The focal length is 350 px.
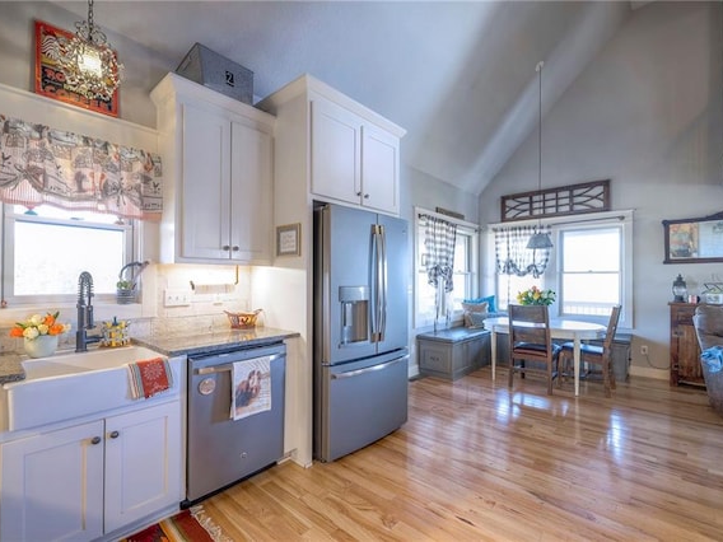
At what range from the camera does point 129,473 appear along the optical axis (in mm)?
1797

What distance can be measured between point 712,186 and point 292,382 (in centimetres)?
537

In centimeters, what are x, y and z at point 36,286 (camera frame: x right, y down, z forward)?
(-192, 9, 213)

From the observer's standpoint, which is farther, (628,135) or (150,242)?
(628,135)

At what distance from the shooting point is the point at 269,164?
2.74 meters

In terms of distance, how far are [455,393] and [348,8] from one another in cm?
387

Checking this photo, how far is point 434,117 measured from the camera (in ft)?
14.4

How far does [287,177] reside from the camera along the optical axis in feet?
8.65

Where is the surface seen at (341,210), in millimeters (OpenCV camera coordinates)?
(-137, -431, 2496)

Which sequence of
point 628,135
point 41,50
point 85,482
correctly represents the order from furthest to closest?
point 628,135
point 41,50
point 85,482

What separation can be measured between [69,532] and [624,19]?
734 cm

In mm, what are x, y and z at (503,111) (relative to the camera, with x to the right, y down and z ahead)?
(2027, -2275, 4921)

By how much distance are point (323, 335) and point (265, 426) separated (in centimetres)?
70

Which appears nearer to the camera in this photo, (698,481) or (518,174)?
(698,481)

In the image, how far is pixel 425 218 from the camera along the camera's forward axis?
15.9 ft

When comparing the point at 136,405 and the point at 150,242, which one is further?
the point at 150,242

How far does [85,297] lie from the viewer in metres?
2.26

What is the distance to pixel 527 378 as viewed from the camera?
444 cm

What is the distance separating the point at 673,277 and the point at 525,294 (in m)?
1.97

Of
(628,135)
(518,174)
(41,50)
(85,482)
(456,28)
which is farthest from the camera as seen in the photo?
(518,174)

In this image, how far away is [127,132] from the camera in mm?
2384

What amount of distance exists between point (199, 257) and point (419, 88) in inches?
120

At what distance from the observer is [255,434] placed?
227 centimetres
